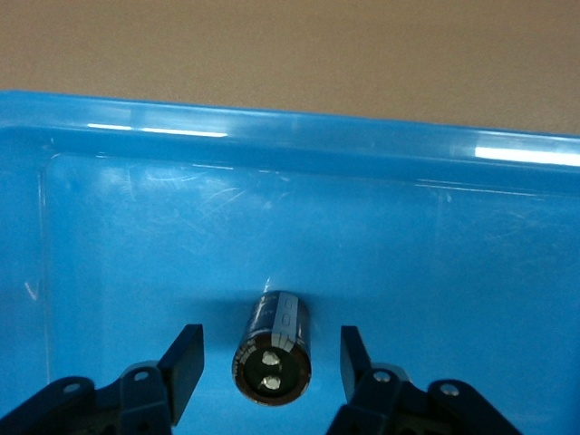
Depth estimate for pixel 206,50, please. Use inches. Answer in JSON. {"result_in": 6}
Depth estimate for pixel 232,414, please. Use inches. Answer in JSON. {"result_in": 7}
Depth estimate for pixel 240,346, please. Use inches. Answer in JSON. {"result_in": 5}
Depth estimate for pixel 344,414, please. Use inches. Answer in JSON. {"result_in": 3}
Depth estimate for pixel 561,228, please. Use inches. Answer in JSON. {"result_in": 7}
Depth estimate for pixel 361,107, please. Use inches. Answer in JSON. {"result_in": 6}
